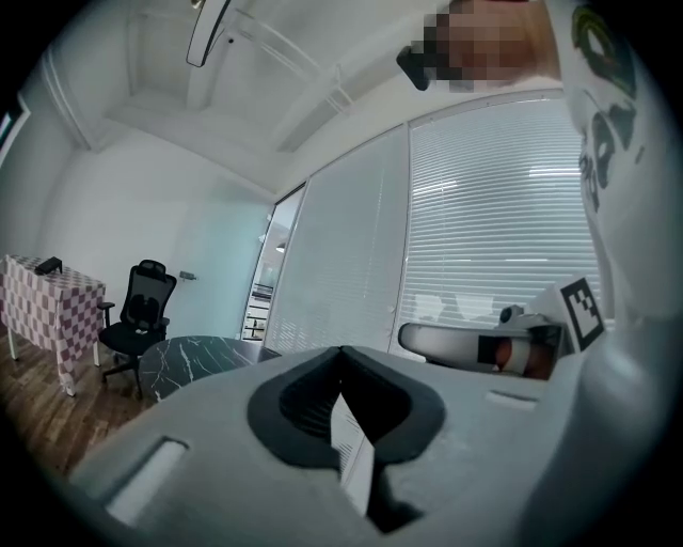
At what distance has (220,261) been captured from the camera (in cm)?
181.4

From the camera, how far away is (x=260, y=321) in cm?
250.1

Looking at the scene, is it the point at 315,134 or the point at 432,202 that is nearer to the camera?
the point at 432,202

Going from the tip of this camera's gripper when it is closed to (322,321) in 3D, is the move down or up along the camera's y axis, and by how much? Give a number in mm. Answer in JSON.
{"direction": "down", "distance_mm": 249}

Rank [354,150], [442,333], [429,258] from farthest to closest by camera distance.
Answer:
1. [354,150]
2. [429,258]
3. [442,333]

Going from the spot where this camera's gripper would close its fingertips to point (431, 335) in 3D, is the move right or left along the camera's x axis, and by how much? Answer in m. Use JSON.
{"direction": "right", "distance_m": 0.059}

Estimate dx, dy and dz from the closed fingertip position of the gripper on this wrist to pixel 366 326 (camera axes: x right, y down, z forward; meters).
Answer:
(0.113, 0.211, 0.609)

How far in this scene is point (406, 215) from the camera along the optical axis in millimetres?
737

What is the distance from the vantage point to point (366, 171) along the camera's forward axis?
103.1 centimetres

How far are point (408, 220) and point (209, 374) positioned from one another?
1164mm

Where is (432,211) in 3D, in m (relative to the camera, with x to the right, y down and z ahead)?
(0.415, -0.264, 0.646)

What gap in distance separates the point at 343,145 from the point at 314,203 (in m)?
0.669

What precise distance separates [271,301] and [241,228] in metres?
1.295

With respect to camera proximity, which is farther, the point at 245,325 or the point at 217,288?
the point at 245,325

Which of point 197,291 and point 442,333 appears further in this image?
point 197,291

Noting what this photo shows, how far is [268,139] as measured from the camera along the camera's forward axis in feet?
7.393

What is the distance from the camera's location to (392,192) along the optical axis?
0.832 m

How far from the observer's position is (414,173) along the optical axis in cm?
75.6

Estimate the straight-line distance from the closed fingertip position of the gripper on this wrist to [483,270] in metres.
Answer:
0.609

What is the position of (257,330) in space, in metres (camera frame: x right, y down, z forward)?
(-1.393, 1.030, 2.449)

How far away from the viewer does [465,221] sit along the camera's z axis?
53.8 centimetres

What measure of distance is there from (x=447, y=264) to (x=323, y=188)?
47.89 inches

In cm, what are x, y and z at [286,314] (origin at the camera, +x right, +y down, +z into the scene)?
(-42.0, 35.1, 119.6)

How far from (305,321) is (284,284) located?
1.513 ft

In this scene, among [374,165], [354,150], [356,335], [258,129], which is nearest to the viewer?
[356,335]

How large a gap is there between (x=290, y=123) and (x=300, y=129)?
0.196m

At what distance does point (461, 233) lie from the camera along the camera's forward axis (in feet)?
1.776
